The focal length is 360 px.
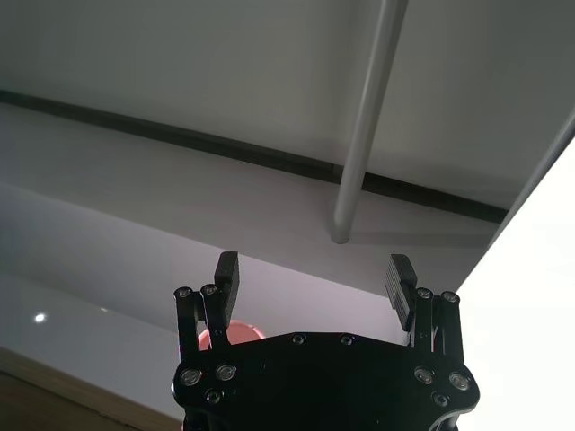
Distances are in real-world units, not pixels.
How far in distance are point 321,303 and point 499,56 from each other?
66.6 cm

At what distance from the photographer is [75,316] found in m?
1.234

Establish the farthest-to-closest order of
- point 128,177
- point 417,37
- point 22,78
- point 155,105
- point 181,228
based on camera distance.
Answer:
point 22,78, point 155,105, point 128,177, point 181,228, point 417,37

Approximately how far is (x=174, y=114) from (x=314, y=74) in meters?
0.470

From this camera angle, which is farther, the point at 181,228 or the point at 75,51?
the point at 75,51

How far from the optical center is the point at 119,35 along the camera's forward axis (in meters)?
0.980

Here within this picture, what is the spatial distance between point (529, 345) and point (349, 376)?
329 mm

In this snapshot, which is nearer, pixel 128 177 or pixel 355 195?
pixel 355 195

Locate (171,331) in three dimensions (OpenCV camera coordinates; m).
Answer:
(-0.409, 0.388, 1.218)

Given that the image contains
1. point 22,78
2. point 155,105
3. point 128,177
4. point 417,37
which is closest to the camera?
point 417,37

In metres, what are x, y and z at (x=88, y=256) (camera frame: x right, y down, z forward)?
(-0.606, 0.111, 1.060)

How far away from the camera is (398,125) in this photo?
0.892 m

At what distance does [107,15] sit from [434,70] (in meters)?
0.865

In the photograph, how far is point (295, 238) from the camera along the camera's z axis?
88.2cm

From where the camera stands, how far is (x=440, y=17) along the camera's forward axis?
28.40 inches

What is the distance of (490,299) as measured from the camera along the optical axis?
45.5cm

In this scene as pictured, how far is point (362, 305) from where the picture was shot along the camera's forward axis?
2.654 feet

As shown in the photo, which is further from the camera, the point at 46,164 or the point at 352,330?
the point at 46,164

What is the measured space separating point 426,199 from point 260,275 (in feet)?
1.748

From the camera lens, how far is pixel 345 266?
32.55 inches

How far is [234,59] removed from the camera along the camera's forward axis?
92.5 centimetres

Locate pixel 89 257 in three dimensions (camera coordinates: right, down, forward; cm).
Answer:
(-60.5, 11.4, 106.2)

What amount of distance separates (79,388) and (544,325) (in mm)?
1187
